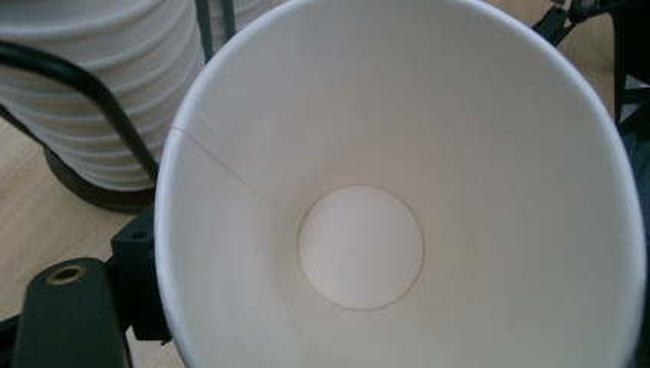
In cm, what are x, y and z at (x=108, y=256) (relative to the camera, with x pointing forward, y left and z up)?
(18.5, 12.1, -4.1)

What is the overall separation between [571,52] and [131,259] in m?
0.448

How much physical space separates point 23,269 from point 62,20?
14.9 cm

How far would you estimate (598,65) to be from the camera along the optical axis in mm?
355

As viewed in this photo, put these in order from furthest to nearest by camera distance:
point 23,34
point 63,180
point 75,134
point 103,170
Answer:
point 63,180 → point 103,170 → point 75,134 → point 23,34

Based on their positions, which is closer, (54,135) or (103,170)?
(54,135)

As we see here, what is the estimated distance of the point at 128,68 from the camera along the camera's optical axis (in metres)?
0.114

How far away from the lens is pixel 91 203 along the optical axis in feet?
0.628

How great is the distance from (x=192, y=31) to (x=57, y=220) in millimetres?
137

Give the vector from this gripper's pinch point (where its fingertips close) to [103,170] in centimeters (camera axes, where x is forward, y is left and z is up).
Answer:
(5.3, 12.1, 1.3)

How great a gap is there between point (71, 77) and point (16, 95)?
0.143 ft

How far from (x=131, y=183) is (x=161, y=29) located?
0.314ft

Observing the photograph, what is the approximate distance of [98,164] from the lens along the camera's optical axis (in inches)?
6.35

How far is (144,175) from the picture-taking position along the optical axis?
175 mm

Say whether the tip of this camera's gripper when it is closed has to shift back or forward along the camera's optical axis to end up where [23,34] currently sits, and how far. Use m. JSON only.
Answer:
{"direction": "back", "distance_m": 0.020}

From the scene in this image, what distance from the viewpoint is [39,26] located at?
0.305 ft

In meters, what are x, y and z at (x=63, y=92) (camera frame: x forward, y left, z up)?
(0.111, 0.088, 0.031)

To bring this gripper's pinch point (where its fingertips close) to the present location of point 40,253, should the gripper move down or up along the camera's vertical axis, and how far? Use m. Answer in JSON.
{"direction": "down", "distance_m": 0.032}

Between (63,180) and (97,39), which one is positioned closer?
(97,39)

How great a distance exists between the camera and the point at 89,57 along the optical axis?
0.104 metres

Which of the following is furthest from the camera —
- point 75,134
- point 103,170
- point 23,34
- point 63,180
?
point 63,180

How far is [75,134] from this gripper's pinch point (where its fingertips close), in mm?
118

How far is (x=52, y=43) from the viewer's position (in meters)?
0.096

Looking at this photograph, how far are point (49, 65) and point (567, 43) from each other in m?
0.453

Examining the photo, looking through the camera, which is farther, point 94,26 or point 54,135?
point 54,135

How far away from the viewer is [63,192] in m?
0.195

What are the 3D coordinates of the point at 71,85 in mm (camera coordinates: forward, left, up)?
(95, 73, 28)
